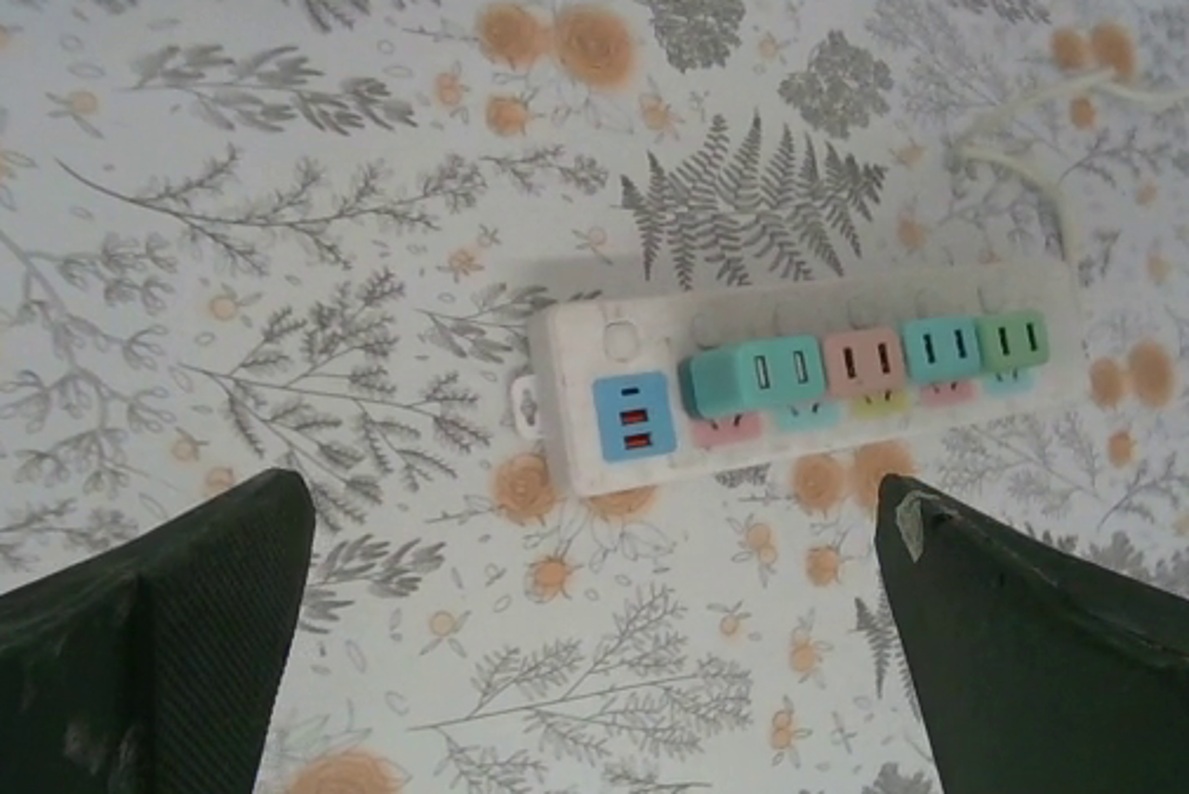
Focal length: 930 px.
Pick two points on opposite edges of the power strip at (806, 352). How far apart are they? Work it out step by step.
Actual size ≈ 7.5 cm
Edge pixels: (800, 285), (816, 451)
Size in the image = √((816 − 800)² + (451 − 285)²) = 167 px
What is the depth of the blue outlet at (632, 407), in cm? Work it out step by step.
Actual size ≈ 3.4 cm
Edge pixels: (628, 377), (640, 458)
Size in the image = √((640 − 628)² + (458 − 377)²) = 82 px
Depth = focal length × actual size ÷ size in the image = 930 × 3.4 ÷ 82 = 38.6 cm
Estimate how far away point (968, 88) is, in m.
0.518
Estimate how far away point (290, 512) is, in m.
0.139
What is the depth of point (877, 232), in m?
0.479
